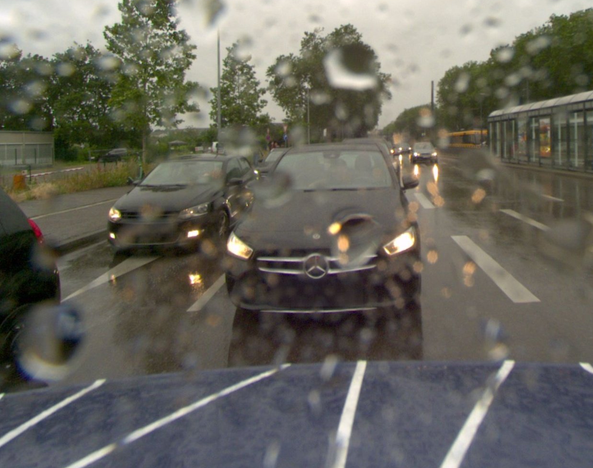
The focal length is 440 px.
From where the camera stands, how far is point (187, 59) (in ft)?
64.6

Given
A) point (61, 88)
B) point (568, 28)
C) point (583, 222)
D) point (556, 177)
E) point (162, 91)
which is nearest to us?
point (583, 222)

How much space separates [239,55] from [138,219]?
2670cm

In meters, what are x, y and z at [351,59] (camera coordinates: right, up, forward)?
(7.11, 21.80, 51.87)

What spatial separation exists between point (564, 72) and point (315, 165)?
5333cm

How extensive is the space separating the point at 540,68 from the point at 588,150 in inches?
1984

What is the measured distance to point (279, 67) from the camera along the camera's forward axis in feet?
187

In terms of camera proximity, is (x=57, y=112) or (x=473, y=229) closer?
(x=473, y=229)

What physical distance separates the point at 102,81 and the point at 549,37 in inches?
2309

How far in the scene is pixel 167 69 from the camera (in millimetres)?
19521

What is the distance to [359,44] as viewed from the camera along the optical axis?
5611 centimetres

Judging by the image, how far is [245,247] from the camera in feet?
12.7

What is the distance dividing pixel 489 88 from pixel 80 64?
59643 mm

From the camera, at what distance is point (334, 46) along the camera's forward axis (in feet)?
190

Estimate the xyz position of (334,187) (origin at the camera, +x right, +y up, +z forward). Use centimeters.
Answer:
(53, 59, 563)

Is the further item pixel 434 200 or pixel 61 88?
pixel 61 88

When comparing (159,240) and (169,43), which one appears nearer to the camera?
(159,240)

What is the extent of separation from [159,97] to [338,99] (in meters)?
40.6

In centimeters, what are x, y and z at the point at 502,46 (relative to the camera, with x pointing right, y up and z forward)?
(3190, 2838, 5931)

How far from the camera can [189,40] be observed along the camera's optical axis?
64.0 feet

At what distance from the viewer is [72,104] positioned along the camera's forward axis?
183 feet

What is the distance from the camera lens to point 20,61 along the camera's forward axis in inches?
2547

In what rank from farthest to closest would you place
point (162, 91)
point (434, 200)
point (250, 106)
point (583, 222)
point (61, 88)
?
point (61, 88) > point (250, 106) > point (162, 91) > point (434, 200) > point (583, 222)
